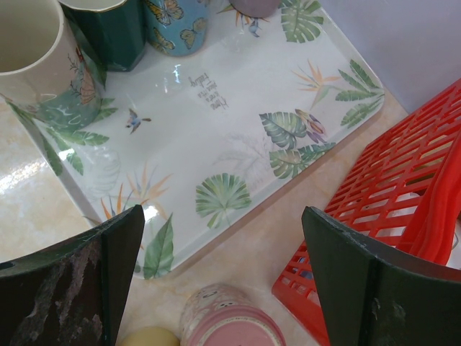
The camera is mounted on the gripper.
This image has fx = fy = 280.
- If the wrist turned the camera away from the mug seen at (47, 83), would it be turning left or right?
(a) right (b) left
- a
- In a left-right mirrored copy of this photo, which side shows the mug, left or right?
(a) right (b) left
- a
